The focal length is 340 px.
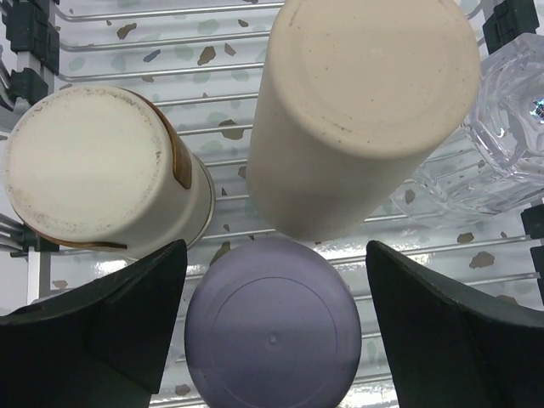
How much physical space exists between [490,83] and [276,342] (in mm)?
133

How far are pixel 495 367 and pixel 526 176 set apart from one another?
108 millimetres

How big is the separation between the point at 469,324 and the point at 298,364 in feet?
0.168

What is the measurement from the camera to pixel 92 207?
125 millimetres

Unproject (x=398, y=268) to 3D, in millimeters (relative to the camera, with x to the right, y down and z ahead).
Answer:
(39, 19, 109)

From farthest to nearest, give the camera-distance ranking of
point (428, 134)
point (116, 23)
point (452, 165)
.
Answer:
point (116, 23) > point (452, 165) > point (428, 134)

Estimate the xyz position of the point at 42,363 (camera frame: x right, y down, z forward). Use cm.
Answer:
(-4.4, 2.9, 6.1)

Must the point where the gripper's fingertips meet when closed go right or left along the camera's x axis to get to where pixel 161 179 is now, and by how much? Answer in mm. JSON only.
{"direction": "left", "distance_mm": 44}

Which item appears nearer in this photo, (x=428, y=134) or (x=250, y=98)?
(x=428, y=134)

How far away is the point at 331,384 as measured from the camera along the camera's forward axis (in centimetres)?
9.9

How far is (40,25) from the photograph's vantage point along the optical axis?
19.7 centimetres

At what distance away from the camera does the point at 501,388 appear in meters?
0.062

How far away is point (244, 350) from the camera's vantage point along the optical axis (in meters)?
0.101

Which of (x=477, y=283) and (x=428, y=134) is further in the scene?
(x=477, y=283)

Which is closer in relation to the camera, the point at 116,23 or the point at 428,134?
the point at 428,134

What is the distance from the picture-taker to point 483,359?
63mm

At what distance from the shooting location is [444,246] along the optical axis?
0.256 m

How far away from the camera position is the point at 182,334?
239mm

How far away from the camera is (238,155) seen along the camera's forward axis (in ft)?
0.867

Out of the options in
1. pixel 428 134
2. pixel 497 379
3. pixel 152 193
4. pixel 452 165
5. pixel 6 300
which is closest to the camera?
pixel 497 379

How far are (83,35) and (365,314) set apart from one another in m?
0.323

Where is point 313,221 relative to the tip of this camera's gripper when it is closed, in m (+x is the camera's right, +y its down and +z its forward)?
(0.018, -0.012, 0.010)

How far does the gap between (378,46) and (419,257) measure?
0.199 metres

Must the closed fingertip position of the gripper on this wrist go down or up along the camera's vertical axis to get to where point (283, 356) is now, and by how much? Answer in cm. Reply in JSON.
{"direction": "down", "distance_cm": 2.6}

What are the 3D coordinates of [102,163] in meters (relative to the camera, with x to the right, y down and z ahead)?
(-0.068, -0.017, 0.128)

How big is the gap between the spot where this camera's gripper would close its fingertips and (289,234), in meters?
0.054
